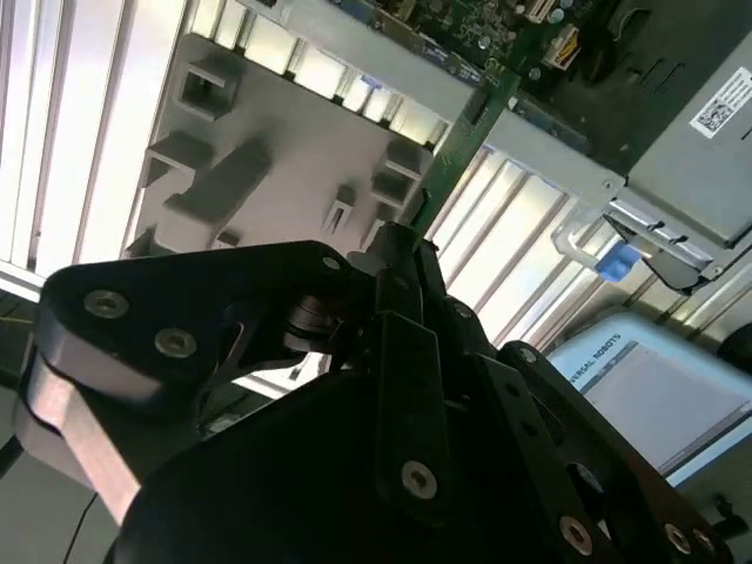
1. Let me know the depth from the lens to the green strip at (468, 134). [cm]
Roughly 16.1 cm.
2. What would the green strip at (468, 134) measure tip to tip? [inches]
Roughly 2.3 in.
